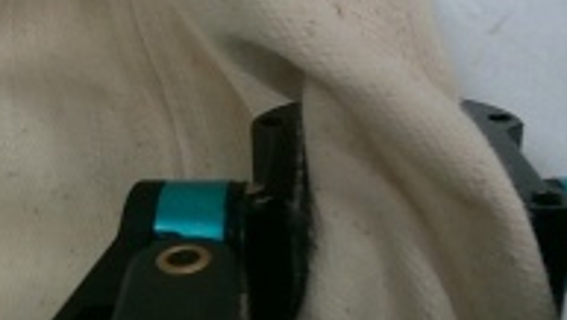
The surface at column 307, row 289 appears at a camera distance of 0.086 m.
The distance between the camera and the cloth at column 383, row 45 comes out to 0.091 m.
Comparing the surface at column 518, row 54 with the surface at column 542, row 218, the object at greater depth is the surface at column 518, row 54.
